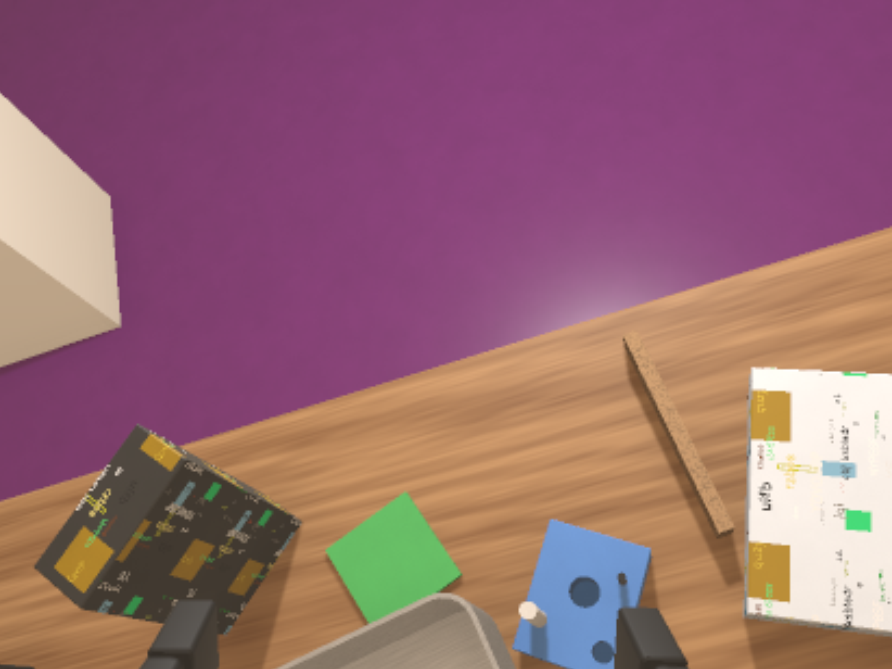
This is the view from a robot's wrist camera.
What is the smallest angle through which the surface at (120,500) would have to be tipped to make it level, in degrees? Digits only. 0
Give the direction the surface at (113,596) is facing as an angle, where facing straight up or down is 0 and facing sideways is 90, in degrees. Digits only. 90
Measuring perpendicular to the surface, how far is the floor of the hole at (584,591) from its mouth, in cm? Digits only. 2
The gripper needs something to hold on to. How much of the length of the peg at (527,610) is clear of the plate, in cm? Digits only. 5
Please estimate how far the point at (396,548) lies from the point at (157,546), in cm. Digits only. 17
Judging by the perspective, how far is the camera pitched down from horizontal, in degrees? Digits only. 64
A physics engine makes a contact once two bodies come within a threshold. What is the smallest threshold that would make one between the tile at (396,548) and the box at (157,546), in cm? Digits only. 3
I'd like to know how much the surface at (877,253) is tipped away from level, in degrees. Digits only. 0
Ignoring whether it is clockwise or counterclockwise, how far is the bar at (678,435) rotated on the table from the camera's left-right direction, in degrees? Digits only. 71
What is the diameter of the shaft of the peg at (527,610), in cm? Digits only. 1
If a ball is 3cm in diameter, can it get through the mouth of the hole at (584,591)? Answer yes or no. No
